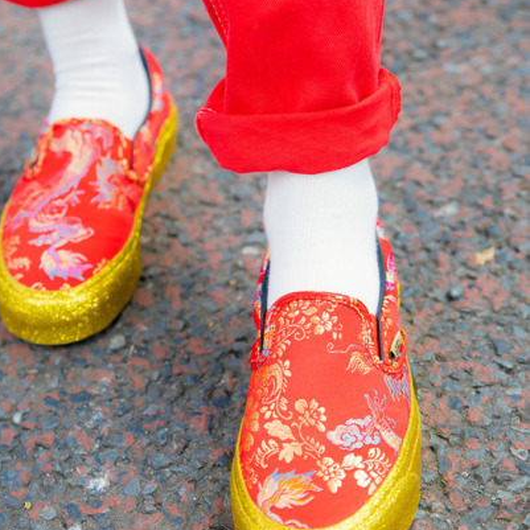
(1) Please verify whether the lens is less than 150 cm from the red brocade sneaker at 327,440.
Solution: Yes.
(2) Of the two, the ankle sock at 95,60 and the rolled pant cuff at 299,132, which is closest to the camera?
Solution: rolled pant cuff
(3) Can you estimate how far the yellow speckled platform at 83,296 is from the rolled pant cuff at 299,132, in cm? Number only.
Solution: 24.5
(4) Give me the depth of the yellow speckled platform at 83,296. Use cm. Number only.
Solution: 91.9
(5) At what distance from the camera does the point at 358,93 appear, in cm? Number only.
Solution: 74.3
(6) From this vantage point, how far off is the point at 171,54, in cm? Number only.
Solution: 125.5
(7) Based on this photo, what's the distance between the red brocade sneaker at 327,440 and the ankle sock at 95,60, in cm? Number only.
Solution: 36.0
(8) Tell me how far into the scene the point at 374,288 sits, measured from the camera. Use cm. Number only.
Solution: 83.5
